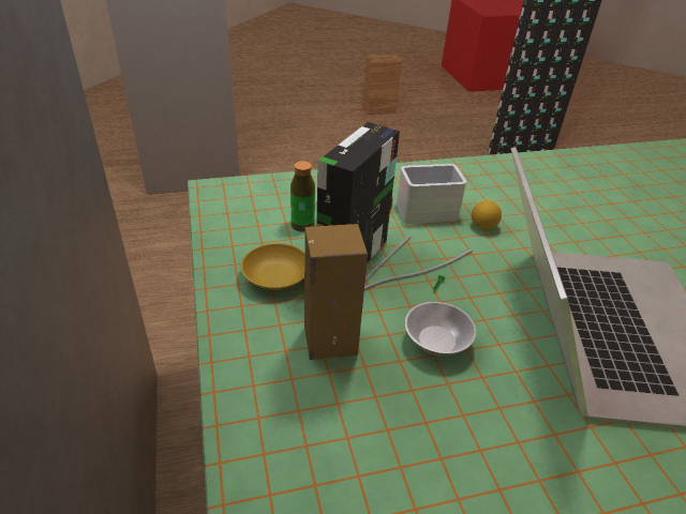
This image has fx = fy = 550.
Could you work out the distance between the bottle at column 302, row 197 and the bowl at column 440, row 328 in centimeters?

About 34cm.

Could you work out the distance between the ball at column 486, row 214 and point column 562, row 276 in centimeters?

About 18cm.

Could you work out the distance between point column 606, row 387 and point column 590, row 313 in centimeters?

About 15cm.

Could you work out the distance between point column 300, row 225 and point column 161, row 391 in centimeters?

About 74cm.

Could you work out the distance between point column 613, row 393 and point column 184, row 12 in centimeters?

About 173cm.

